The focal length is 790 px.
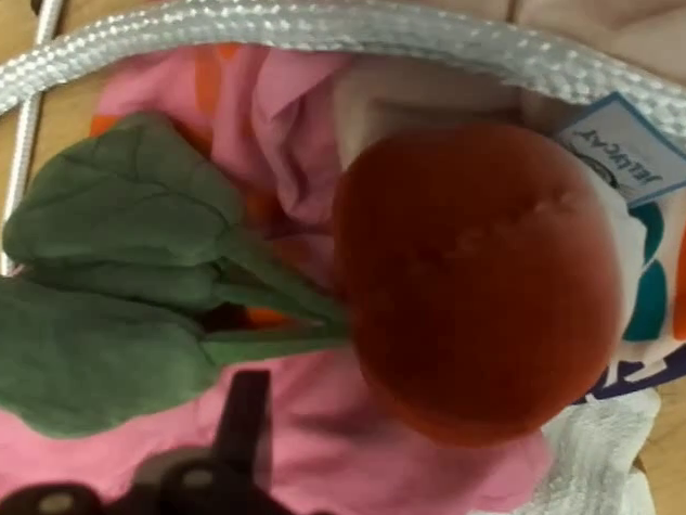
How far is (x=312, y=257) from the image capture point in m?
0.23

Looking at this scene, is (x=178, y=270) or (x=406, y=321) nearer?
(x=406, y=321)

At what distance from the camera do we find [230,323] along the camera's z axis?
210 millimetres

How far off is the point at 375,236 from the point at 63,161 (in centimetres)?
10.8

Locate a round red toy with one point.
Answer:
(475, 284)

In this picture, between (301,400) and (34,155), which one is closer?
(301,400)

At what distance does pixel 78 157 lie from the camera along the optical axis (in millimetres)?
227

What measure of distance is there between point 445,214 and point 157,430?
0.453ft

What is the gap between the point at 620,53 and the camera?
0.19m

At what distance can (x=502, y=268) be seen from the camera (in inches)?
6.27

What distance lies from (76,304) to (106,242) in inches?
0.70

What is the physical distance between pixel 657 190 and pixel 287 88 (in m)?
0.10

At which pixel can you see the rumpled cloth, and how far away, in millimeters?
(389, 467), 220 millimeters

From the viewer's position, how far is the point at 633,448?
0.28 metres

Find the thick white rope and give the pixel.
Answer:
(335,22)

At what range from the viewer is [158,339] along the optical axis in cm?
19.9

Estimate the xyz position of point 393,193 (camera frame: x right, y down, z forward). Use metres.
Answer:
(0.011, -0.014, 0.170)

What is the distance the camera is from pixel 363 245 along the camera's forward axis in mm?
172

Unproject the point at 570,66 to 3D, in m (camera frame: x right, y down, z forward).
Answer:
(0.052, -0.044, 0.184)

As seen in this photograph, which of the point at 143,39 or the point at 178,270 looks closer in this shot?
the point at 178,270
